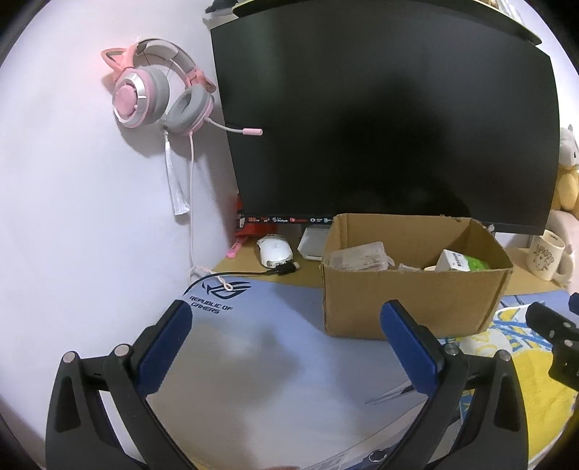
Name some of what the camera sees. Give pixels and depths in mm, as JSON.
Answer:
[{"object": "black monitor", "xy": [380, 119], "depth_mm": 253}, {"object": "white mouse", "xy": [273, 251], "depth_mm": 429}, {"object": "open cardboard box", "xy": [413, 300], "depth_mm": 194}, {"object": "pink headset", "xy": [156, 90], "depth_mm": 215}, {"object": "white-and-green carton", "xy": [456, 261], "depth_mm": 203}]

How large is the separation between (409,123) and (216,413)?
0.420 metres

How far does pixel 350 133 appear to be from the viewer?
277 millimetres

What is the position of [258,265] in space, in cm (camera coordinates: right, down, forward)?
(-5.6, 5.6, 44.3)

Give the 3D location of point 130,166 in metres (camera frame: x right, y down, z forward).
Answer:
(-0.252, -0.115, 0.285)

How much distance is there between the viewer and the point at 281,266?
409mm

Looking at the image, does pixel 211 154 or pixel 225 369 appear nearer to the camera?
pixel 225 369

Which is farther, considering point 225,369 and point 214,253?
point 214,253

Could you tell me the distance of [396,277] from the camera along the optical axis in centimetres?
18.9

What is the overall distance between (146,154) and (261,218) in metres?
0.240

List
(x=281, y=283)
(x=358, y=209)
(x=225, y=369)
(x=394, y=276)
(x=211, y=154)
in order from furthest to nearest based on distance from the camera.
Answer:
(x=211, y=154)
(x=281, y=283)
(x=358, y=209)
(x=225, y=369)
(x=394, y=276)

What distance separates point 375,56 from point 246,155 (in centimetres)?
25.0

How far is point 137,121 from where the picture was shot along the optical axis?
23.3 centimetres

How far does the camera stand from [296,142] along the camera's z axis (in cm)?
30.7

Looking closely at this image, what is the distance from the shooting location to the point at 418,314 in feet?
0.658

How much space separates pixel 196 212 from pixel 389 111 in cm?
40.3

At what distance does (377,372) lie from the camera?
199 millimetres

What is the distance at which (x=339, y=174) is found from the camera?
0.314 m
